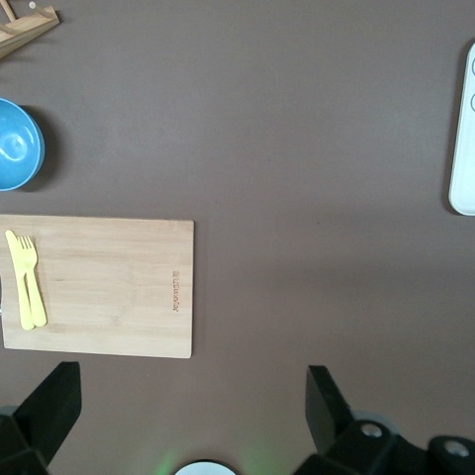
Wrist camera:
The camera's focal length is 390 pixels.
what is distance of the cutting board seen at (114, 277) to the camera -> 632 millimeters
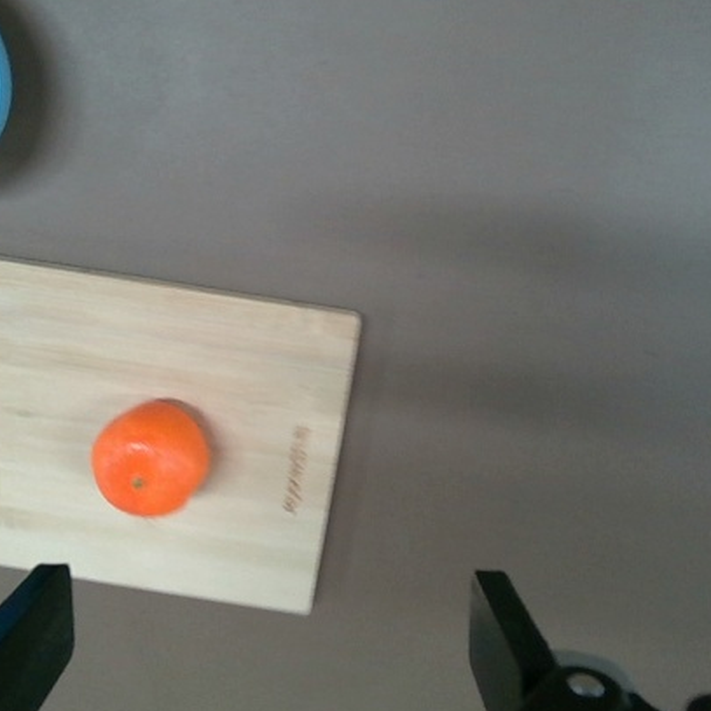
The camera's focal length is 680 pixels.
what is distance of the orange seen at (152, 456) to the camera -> 424 millimeters
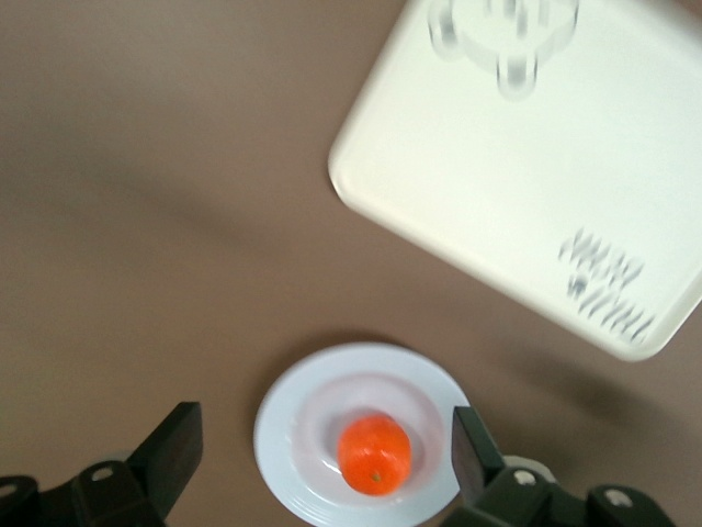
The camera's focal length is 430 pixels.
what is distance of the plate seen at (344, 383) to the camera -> 427 millimeters
